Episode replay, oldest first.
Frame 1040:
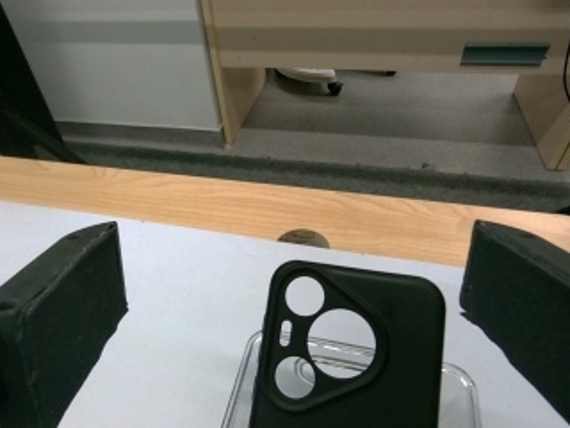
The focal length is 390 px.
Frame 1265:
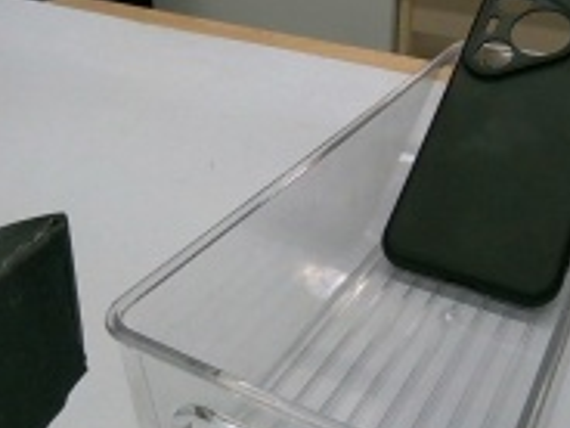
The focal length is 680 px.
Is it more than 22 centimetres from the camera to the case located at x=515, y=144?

Yes.

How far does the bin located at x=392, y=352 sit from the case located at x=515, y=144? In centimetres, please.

11.1

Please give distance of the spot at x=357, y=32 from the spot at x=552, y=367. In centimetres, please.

159.2

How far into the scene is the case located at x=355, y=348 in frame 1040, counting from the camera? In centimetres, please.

17.9

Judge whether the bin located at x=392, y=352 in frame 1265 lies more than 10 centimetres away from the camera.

Yes.

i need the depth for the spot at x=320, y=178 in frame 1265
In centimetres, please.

24.0

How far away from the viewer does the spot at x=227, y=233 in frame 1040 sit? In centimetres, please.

36.8

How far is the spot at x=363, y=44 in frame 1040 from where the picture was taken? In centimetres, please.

122.0

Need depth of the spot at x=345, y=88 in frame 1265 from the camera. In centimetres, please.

48.1

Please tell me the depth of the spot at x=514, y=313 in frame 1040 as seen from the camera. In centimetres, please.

8.3

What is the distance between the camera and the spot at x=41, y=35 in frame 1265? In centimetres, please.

60.0

